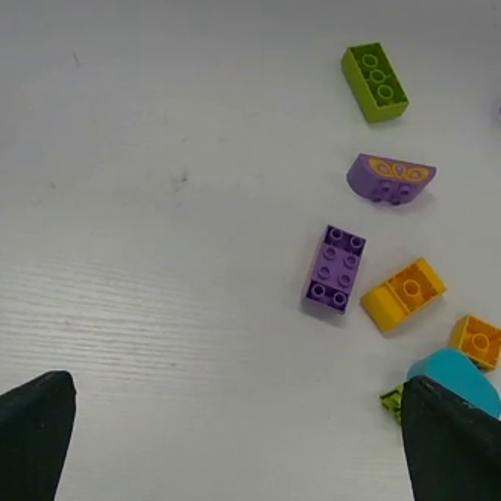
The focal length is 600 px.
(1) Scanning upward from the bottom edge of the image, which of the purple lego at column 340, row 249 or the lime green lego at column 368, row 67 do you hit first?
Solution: the purple lego
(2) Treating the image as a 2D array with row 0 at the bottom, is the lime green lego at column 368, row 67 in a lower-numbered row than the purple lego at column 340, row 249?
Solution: no
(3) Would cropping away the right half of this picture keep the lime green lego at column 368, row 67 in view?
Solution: no
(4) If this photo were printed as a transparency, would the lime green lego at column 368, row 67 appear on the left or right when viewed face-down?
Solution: left
